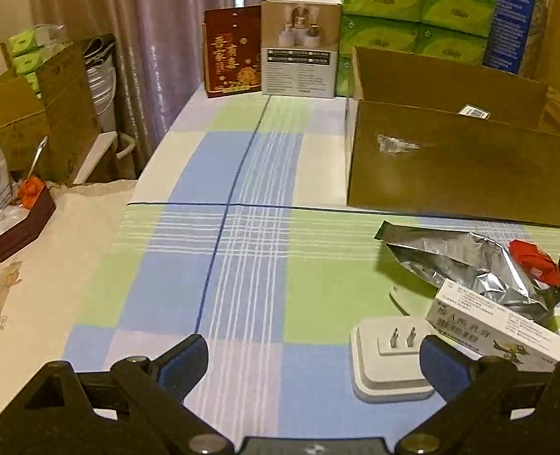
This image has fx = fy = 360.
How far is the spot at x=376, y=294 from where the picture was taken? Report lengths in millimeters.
317 millimeters

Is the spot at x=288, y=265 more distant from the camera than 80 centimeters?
no

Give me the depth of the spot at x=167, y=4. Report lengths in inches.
51.7 inches

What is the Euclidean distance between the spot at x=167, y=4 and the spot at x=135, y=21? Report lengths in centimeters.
15.8 centimeters

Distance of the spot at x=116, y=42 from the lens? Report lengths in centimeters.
133.7 centimeters

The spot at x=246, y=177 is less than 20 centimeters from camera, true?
no

